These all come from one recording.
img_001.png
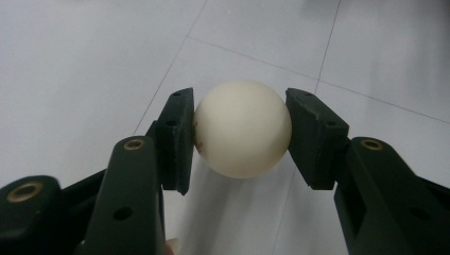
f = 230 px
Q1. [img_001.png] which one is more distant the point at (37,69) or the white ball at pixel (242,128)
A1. The point at (37,69)

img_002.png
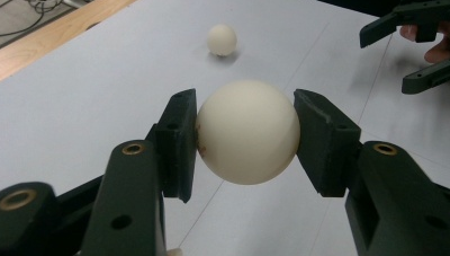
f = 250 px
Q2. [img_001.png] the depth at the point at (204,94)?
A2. About 142 mm

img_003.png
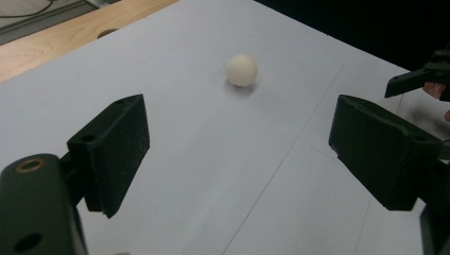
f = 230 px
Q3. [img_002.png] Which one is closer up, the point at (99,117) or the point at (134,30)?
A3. The point at (99,117)

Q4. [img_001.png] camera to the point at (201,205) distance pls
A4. About 118 mm

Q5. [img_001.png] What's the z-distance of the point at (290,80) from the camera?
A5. About 147 mm

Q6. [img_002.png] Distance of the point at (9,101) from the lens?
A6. About 279 mm

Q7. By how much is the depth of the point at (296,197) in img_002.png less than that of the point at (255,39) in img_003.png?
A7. 160 mm

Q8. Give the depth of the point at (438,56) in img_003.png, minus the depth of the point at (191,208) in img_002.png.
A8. 47 mm

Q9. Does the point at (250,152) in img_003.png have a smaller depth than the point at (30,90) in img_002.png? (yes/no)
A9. Yes

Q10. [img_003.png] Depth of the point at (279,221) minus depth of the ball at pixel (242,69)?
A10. About -70 mm

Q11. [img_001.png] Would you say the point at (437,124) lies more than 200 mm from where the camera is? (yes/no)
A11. No

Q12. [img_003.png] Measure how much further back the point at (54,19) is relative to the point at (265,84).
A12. About 1170 mm

